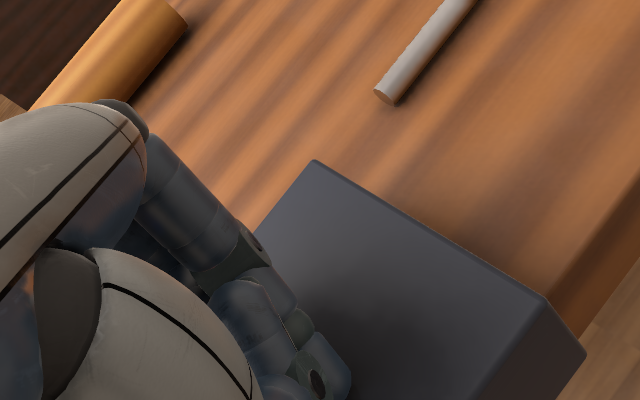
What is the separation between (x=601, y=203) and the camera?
0.618ft

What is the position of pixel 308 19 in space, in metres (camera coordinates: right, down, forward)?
(-0.007, -0.102, 0.339)

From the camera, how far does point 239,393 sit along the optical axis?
90 mm

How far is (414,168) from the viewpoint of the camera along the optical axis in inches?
9.41

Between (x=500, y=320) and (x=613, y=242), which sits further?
(x=613, y=242)

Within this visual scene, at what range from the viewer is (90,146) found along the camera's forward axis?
10.1 cm

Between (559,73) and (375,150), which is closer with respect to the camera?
(559,73)

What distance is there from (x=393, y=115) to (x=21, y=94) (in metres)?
1.998

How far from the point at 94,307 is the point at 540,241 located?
15.3cm

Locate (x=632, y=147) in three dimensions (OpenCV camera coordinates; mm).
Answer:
(100, -17, 192)

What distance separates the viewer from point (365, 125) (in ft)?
0.879

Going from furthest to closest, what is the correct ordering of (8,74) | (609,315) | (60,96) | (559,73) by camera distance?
(8,74) > (609,315) > (60,96) > (559,73)

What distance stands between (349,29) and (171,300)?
0.825ft

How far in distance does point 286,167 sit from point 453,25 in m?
0.099

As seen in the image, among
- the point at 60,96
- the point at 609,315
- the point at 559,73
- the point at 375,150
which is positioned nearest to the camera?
the point at 559,73

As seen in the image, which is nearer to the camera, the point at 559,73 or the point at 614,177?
the point at 614,177

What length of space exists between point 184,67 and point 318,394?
30.6 centimetres

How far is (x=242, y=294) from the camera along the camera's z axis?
0.133 meters

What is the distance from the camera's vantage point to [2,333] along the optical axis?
6.6 centimetres

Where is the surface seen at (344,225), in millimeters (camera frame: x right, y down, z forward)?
(8, 8, 187)

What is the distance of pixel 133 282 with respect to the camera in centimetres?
8.3

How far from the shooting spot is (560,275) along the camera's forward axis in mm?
185

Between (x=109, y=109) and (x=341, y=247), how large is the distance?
86 millimetres
